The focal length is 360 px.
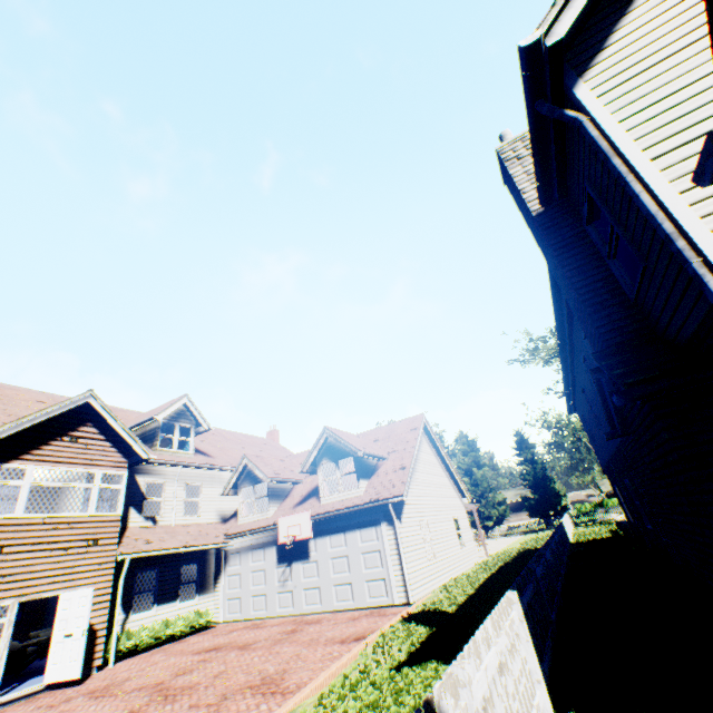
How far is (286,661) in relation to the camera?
8.86m

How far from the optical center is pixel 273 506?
1714cm

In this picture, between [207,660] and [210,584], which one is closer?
[207,660]

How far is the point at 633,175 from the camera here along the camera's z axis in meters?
3.74

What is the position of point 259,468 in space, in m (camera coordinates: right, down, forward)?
(-4.74, 5.45, 17.34)

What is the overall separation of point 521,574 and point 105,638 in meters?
13.7

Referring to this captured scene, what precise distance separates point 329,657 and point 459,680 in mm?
7710

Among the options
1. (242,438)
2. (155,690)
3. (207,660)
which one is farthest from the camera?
(242,438)

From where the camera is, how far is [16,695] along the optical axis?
9789 millimetres

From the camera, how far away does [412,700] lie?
5395mm

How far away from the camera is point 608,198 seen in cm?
460

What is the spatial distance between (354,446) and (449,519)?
7.72 m

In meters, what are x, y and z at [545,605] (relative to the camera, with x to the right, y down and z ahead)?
(3.52, 4.64, 6.64)

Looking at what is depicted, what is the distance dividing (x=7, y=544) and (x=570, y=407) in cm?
2410

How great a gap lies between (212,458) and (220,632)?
26.9ft

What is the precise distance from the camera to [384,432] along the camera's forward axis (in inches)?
779

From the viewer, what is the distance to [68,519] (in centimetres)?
1209

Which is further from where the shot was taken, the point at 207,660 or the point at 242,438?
the point at 242,438

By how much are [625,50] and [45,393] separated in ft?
79.0

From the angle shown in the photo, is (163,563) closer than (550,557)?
No

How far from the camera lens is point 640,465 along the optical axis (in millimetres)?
9383

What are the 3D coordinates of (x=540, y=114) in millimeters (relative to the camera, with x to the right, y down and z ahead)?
(2471, -3247, 4777)

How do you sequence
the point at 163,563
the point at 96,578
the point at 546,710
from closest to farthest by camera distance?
the point at 546,710 < the point at 96,578 < the point at 163,563
